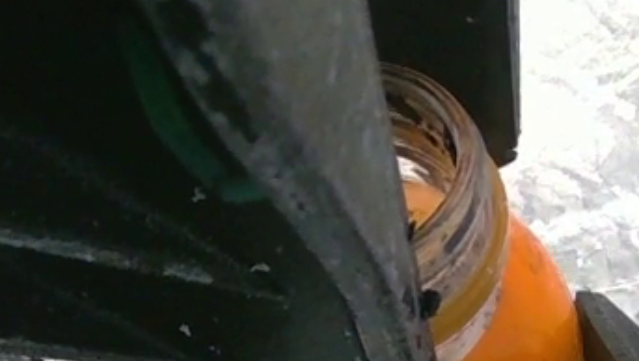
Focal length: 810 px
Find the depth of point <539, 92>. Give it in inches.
approx. 12.3 inches
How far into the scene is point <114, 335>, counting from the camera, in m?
approx. 0.081 meters
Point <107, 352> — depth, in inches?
approx. 3.2 inches
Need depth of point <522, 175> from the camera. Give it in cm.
approx. 30.8 centimeters
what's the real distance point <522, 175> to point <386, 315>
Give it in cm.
approx. 25.1 centimeters
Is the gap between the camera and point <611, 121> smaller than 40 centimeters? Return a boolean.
true
